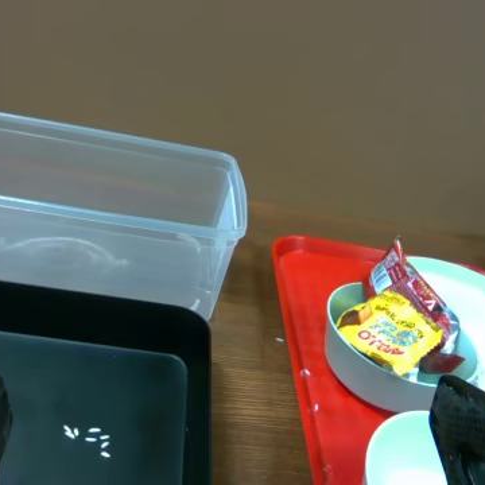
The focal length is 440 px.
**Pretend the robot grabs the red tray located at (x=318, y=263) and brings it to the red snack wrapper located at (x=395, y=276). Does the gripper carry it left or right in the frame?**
right

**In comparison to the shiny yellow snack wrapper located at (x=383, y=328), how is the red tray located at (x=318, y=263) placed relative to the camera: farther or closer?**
farther

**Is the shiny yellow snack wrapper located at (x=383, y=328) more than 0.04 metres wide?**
Yes.

